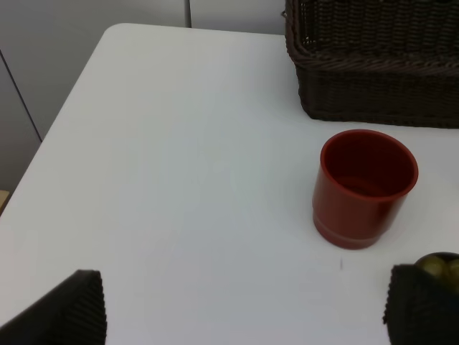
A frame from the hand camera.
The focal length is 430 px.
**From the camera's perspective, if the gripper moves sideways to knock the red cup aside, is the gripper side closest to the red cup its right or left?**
right

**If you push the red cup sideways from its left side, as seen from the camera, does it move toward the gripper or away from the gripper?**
away from the gripper

